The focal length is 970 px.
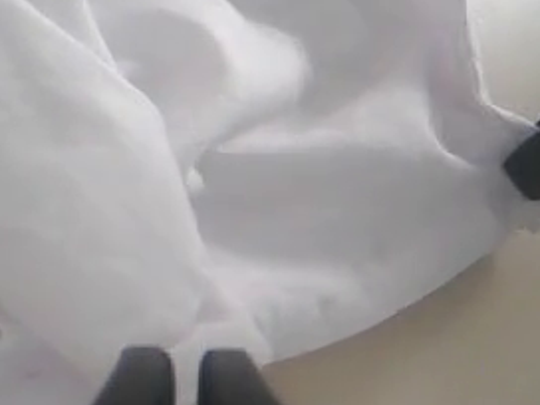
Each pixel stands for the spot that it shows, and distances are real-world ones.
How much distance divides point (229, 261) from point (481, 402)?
0.457ft

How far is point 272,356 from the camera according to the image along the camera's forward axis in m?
0.334

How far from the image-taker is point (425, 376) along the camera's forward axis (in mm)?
399

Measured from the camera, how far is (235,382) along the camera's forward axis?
0.341ft

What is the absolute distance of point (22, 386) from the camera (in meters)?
0.280

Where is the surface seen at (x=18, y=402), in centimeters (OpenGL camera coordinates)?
(-7.3, -5.8, -28.1)

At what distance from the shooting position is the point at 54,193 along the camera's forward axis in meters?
0.243

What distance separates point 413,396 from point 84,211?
0.634ft

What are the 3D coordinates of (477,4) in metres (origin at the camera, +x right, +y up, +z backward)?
(0.105, 0.101, -0.508)

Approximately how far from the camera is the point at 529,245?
46.4 cm

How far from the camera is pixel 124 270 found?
0.252m

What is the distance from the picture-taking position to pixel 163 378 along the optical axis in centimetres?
10.8

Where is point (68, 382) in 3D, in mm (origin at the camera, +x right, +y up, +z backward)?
(-59, -53, -284)

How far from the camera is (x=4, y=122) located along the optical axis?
9.38 inches
